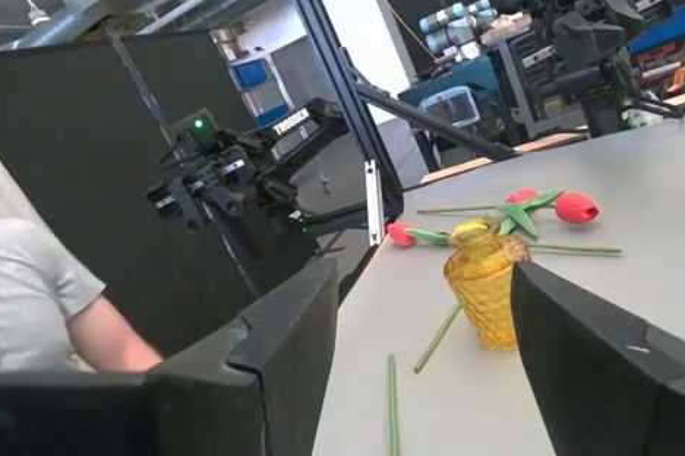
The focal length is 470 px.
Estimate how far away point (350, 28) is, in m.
4.33
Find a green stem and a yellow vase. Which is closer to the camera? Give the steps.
Green stem: at (448, 322), depth ≈ 45.4 cm
Yellow vase: at (477, 268), depth ≈ 37.1 cm
Compare the depths: 37.1 < 45.4
Closer: yellow vase
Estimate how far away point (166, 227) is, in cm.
231.7
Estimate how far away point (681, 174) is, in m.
0.52
